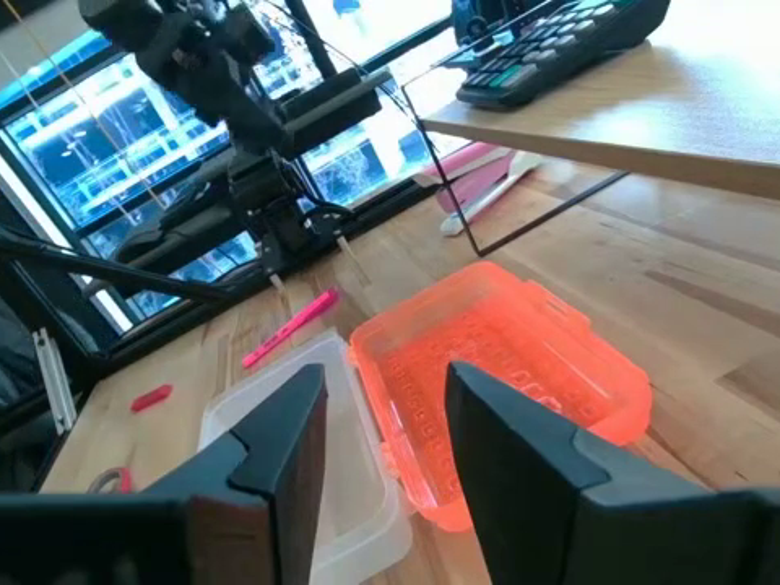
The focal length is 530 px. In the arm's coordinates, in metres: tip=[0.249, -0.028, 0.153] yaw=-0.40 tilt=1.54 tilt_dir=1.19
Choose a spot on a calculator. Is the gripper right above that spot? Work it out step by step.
Calculator: pixel (584, 33)
Going straight down, the gripper lands: below the image
Gap right in the image ≈ 0.163 m
Gap up in the image ≈ 0.273 m
Image right, in the arm's axes = (cos(yaw), sin(yaw)) = (cos(-0.40), sin(-0.40)) = (0.921, -0.389)
Image up, in the arm's axes = (-sin(yaw), cos(yaw)) = (0.389, 0.921)
Move = gap right × image right + gap up × image up = 0.163 × (0.921, -0.389) + 0.273 × (0.389, 0.921) = (0.256, 0.188) m
New position = tip + move = (0.249, -0.028) + (0.256, 0.188) = (0.505, 0.160) m
Length of the move = √(0.256² + 0.188²) = 0.318 m
Lined up (within 0.02 m)? 0.318 ≥ 0.02, so no
